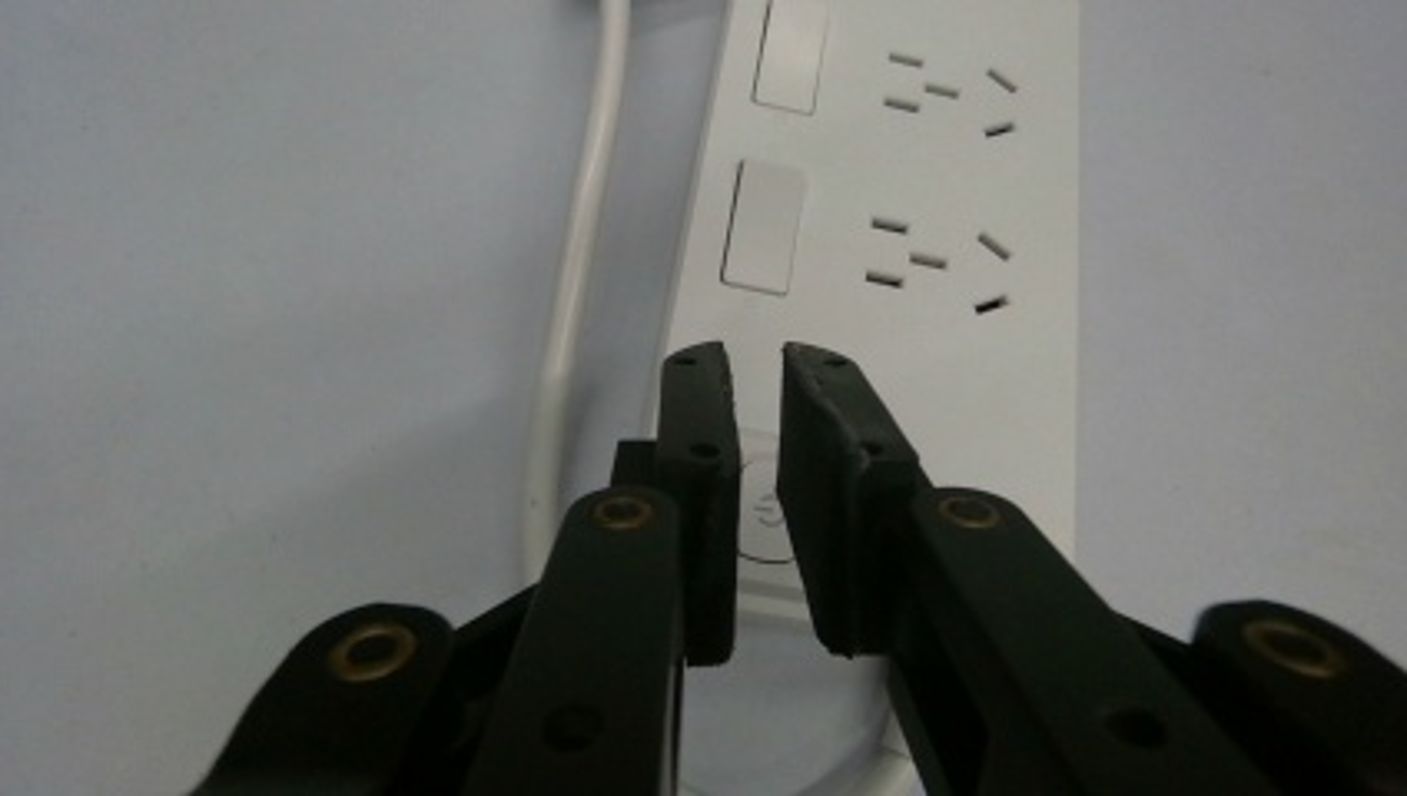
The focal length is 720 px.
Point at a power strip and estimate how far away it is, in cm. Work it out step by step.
Pixel: (881, 237)
Endpoints: (675, 310), (1076, 310)
Apparent size = 1076 - 675 = 401 px
Actual size ≈ 8.6 cm
Depth = focal length × actual size / apparent size = 720 × 8.6 / 401 = 15.4 cm
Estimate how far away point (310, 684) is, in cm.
5.5
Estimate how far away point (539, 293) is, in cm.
16.6
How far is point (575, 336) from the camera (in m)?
0.147
